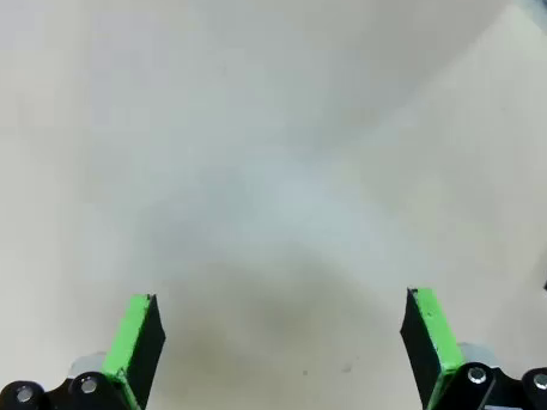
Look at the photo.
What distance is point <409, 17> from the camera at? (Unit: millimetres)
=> About 280 mm from the camera.
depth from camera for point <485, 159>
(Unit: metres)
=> About 0.281 m.
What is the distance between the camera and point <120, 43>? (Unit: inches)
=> The camera is 9.7 in from point <120, 43>.
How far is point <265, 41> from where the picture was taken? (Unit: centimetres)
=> Approximately 26.1 cm.
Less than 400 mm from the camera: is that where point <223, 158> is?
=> Yes
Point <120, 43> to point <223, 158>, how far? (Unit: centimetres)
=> I'd say 9.8 cm.
